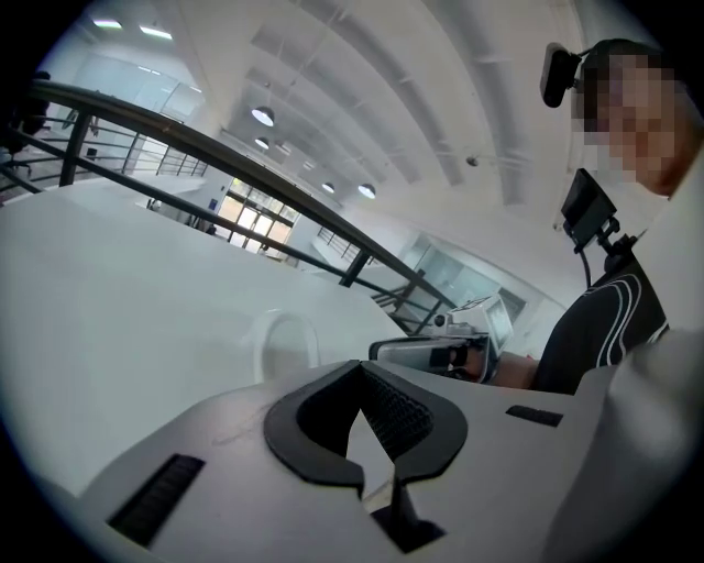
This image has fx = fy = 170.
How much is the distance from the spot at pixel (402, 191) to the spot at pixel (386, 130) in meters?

2.15 m

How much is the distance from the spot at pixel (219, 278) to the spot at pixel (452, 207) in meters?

5.13 m

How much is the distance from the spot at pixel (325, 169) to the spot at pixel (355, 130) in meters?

2.58 m

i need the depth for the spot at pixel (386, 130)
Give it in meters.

3.38 m

